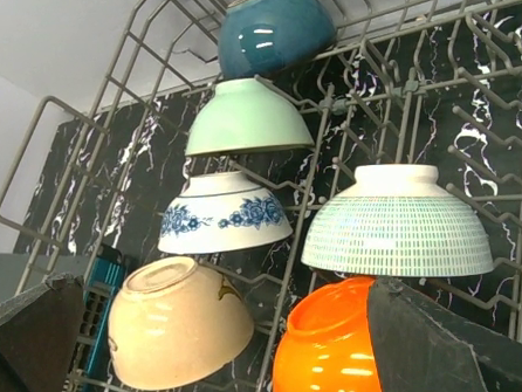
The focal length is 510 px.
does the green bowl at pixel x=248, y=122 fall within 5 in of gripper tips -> no
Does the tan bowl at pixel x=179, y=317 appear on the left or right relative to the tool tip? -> Compared with the jaws, the tan bowl at pixel x=179, y=317 is off to the left.
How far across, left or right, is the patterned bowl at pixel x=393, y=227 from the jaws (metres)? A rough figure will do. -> For the fingers to line up with the patterned bowl at pixel x=393, y=227, the hand should shift 0.09 m to the right.
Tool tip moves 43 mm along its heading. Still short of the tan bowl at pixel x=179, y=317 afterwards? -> yes
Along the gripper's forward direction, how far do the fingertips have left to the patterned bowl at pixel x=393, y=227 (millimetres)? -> The gripper's remaining advance to be level with the patterned bowl at pixel x=393, y=227 is 88 mm.
